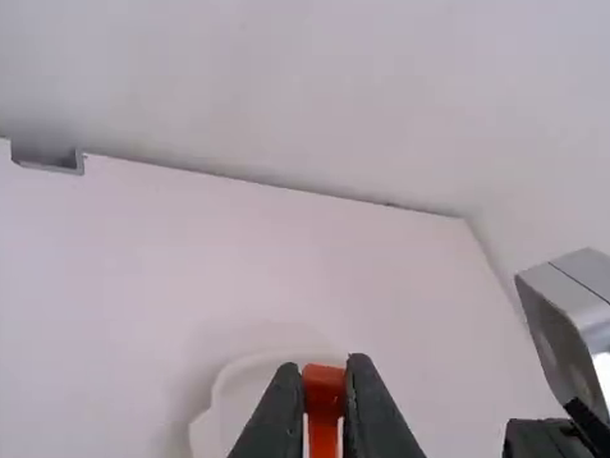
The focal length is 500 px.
How long would a straight line from pixel 418,333 to pixel 35,47 be? (Unit: metres)
Approx. 0.580m
closer to camera: pixel 418,333 or pixel 602,410?
Pixel 602,410
By how much does the camera's distance to pixel 464,440 exceed its distance to pixel 77,123? (Unit: metres)
Approx. 0.137m
How far does pixel 602,410 sit from pixel 494,280? (Unit: metres)
Approx. 0.915m
Where along the depth axis is pixel 35,47, counting from the camera? (Unit: metres)
Approx. 0.431m
How far away from the viewer does pixel 553,243 sit? (Unit: metres)
Approx. 0.913m
What distance separates pixel 494,280 from the camera? (Unit: metres)
Approx. 0.973m
